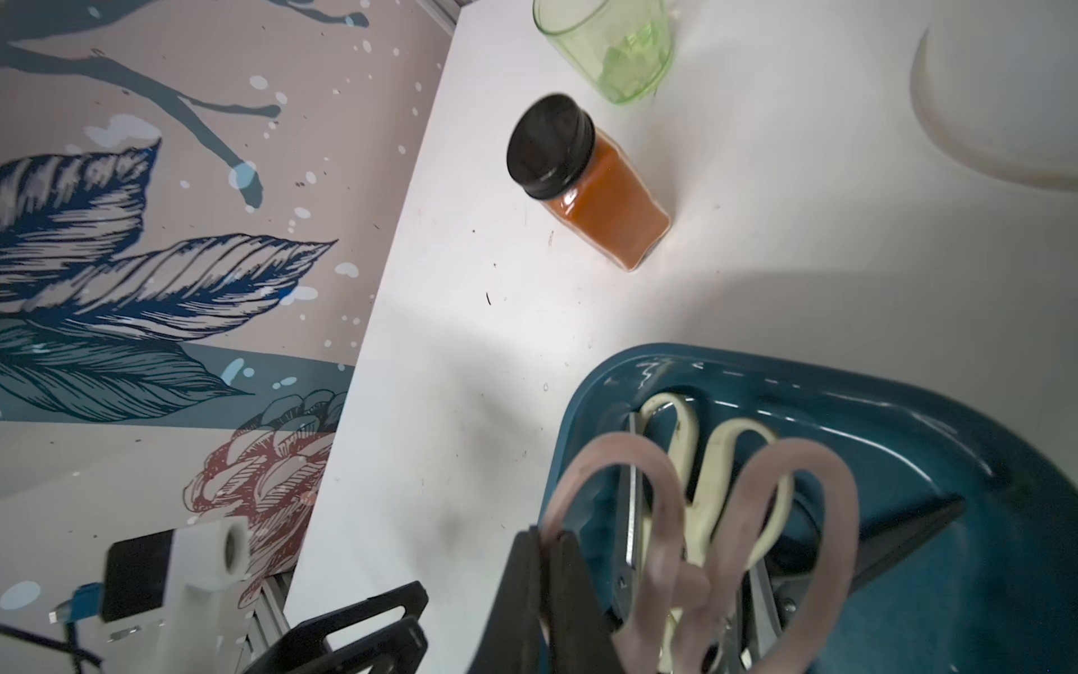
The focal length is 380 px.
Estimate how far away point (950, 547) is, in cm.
14.1
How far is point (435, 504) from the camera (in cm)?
30.7
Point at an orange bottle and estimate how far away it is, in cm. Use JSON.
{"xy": [570, 167], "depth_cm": 16.6}
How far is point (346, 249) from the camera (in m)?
0.45
